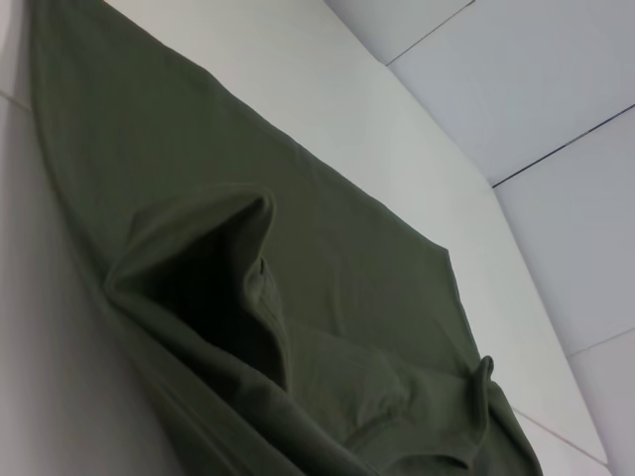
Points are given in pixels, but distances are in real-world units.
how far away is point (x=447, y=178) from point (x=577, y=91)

about 331 millimetres

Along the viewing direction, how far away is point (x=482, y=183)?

about 1175 millimetres

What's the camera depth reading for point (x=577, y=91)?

about 1085 millimetres

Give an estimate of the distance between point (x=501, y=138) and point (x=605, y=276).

about 313 millimetres

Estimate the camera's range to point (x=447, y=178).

about 960 millimetres

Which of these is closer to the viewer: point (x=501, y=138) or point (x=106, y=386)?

point (x=106, y=386)

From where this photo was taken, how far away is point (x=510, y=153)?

about 1186 millimetres

